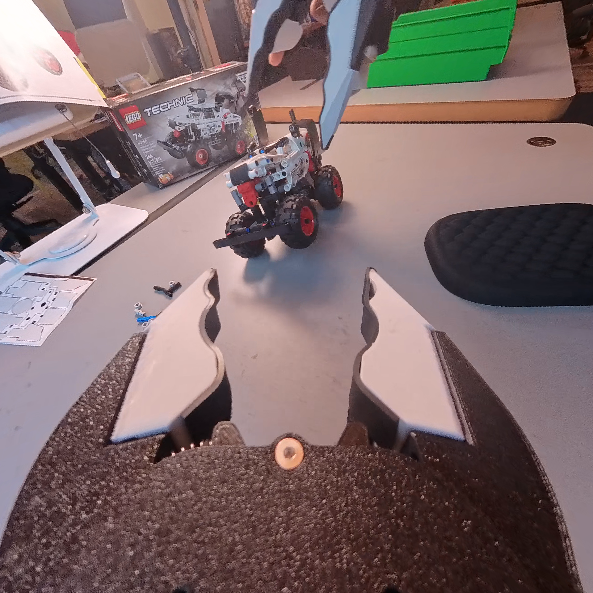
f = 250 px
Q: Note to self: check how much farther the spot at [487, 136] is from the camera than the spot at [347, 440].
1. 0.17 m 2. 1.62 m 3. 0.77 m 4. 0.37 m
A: 4.
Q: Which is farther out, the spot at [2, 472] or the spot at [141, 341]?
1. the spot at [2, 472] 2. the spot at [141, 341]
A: 1.
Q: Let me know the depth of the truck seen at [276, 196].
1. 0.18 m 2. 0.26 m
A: 2.
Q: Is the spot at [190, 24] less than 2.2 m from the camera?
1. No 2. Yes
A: 1.
